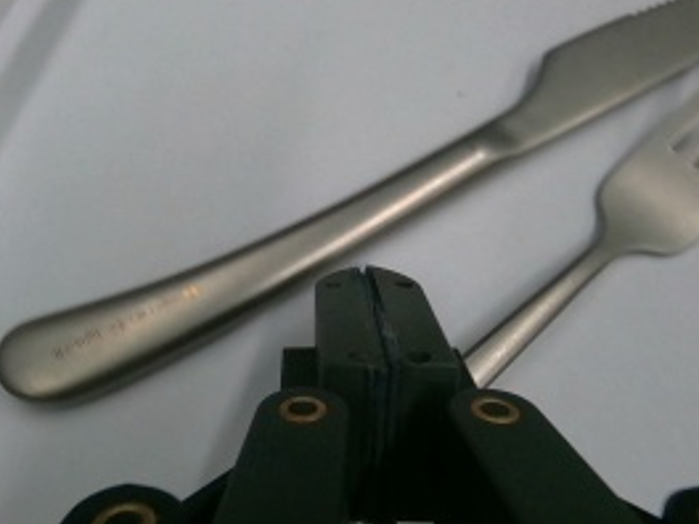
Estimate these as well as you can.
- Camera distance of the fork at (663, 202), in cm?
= 13.4
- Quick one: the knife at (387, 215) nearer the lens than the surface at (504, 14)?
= Yes.
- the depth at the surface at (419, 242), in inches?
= 4.9
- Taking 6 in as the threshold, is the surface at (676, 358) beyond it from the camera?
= No.
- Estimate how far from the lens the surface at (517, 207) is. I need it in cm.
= 13.1
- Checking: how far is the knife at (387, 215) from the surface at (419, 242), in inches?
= 0.4
